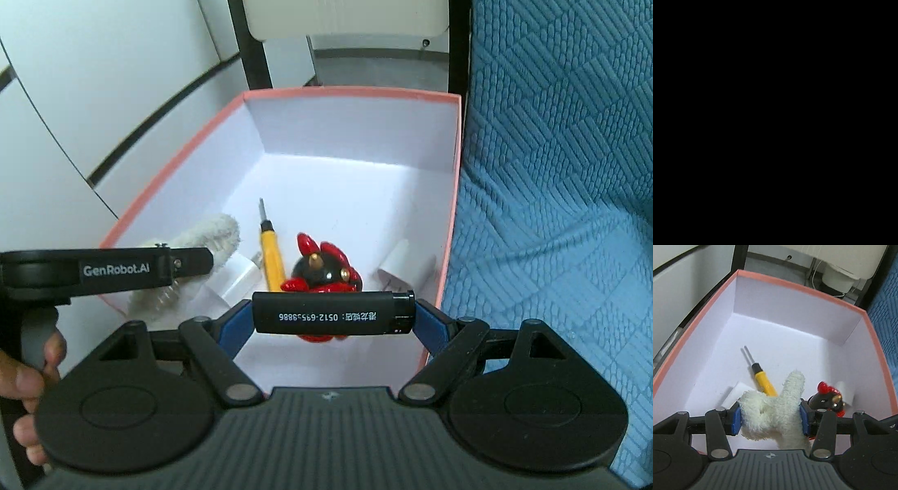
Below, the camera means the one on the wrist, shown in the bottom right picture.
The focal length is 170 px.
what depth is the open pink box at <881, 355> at 27.8 centimetres
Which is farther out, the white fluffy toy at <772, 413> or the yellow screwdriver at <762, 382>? the yellow screwdriver
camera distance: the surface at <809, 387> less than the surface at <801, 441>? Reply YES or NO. NO
